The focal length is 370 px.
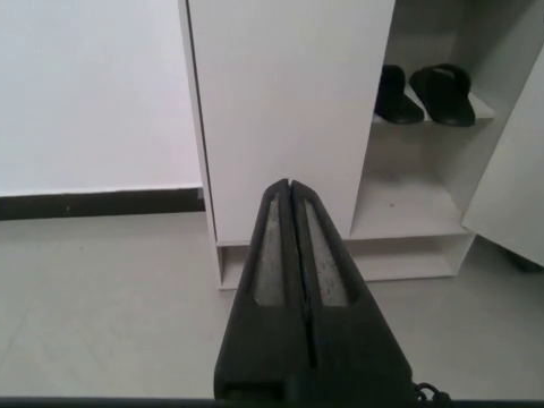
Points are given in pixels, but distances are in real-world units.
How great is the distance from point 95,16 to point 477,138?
0.586 m

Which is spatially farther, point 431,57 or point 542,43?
point 431,57

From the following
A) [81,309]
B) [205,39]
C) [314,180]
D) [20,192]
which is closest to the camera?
[205,39]

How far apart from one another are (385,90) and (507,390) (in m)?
0.449

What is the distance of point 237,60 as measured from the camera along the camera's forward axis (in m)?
0.383

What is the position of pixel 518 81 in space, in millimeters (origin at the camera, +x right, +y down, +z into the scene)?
(291, -145, 449)

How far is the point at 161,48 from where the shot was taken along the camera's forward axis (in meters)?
0.580

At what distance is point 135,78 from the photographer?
0.603 m

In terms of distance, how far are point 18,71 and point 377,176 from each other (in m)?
0.623

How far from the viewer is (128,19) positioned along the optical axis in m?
0.554

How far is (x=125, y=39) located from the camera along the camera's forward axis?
1.864ft

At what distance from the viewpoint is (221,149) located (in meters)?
0.445

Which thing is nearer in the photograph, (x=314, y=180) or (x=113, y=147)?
(x=314, y=180)

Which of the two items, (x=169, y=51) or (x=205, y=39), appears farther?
(x=169, y=51)

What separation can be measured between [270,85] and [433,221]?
0.354 metres

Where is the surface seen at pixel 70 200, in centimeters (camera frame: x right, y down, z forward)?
(-40.2, -0.8, 72.0)

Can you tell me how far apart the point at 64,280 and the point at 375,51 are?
604 millimetres

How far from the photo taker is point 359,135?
1.488 ft

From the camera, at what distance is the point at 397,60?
2.045ft

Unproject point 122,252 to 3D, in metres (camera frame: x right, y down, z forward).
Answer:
(-0.281, 0.090, 0.682)

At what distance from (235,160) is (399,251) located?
1.278ft

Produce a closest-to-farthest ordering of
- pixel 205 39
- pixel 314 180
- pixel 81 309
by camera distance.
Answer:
pixel 205 39 → pixel 314 180 → pixel 81 309

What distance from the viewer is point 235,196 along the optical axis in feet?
1.617
